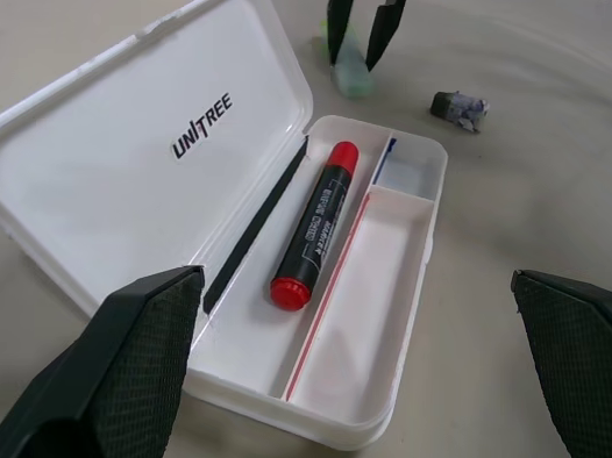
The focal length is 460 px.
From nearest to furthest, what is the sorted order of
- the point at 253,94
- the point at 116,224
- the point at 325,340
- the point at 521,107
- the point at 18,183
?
the point at 18,183 < the point at 116,224 < the point at 325,340 < the point at 253,94 < the point at 521,107

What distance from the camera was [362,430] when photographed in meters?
0.154

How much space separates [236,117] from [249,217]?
5.4cm

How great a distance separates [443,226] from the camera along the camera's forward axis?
10.11 inches

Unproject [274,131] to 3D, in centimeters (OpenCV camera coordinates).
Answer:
(-1.8, -5.6, 26.8)

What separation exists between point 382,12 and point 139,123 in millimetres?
219

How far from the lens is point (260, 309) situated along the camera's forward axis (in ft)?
0.676

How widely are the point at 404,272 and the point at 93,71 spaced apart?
15.6cm

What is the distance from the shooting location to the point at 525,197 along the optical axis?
28.0 centimetres

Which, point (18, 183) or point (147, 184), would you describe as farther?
point (147, 184)

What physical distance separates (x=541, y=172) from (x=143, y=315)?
29.5cm

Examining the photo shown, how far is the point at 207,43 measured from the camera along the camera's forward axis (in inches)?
8.83

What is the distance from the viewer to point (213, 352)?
7.45 inches

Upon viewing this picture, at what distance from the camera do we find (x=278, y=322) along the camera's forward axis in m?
0.202

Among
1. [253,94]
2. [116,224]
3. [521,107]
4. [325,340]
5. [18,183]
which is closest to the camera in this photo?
[18,183]

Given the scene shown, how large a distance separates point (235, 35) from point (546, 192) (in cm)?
20.8

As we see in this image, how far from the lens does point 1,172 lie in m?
0.136

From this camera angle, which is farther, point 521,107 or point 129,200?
point 521,107

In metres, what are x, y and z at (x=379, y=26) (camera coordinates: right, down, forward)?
(0.053, -0.146, 0.333)

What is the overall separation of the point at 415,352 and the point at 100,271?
13.2 cm

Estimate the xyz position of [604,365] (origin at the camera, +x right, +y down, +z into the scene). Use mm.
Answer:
(46, 21, 67)

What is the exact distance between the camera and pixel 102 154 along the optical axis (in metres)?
0.168

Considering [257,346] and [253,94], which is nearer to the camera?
[257,346]
